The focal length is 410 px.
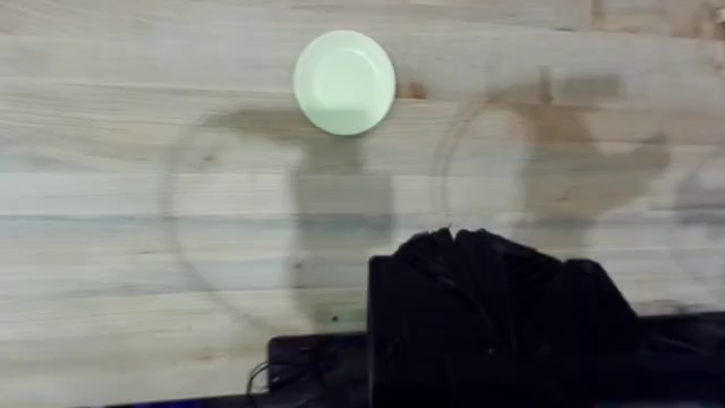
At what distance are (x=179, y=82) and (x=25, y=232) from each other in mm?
231

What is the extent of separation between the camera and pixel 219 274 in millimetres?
482

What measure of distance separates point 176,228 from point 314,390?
9.92 inches

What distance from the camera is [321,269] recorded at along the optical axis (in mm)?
502

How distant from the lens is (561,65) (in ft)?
1.694

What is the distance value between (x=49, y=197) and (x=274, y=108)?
0.259 metres

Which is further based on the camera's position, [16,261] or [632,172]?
[632,172]

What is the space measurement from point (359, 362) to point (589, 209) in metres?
0.364

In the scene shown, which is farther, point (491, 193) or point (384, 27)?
point (491, 193)

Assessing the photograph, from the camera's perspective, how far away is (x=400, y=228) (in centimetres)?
51.2

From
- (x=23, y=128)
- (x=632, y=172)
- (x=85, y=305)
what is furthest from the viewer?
(x=632, y=172)

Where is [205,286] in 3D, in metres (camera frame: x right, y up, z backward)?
(-0.179, -0.091, -0.481)

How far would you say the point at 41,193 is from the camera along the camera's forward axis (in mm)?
440

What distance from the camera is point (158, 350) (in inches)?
18.94

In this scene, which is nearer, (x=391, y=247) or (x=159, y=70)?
(x=159, y=70)

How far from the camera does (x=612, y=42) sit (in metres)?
0.523

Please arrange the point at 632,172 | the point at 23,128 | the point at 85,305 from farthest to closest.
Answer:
the point at 632,172, the point at 85,305, the point at 23,128

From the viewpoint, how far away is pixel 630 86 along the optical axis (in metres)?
0.536

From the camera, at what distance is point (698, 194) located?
57.8cm

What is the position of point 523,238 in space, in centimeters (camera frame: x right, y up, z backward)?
(21.7, -4.0, -54.4)

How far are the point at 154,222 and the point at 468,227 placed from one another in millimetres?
375

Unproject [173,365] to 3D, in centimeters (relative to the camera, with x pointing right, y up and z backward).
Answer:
(-21.8, -18.5, -48.6)

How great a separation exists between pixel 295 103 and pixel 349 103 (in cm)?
6.2
